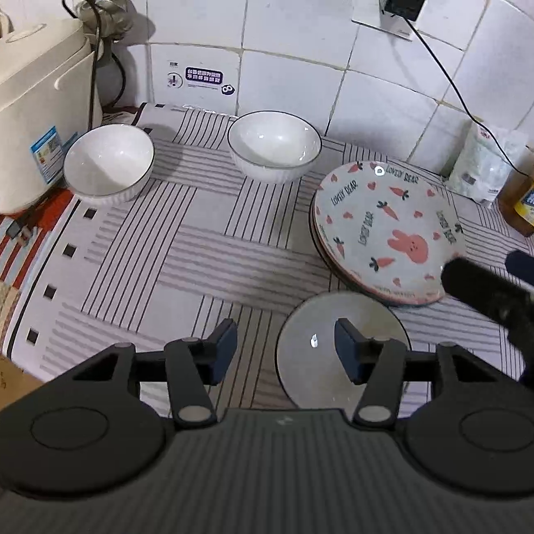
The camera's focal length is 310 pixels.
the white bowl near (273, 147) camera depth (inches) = 16.0
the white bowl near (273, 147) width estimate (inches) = 4.5
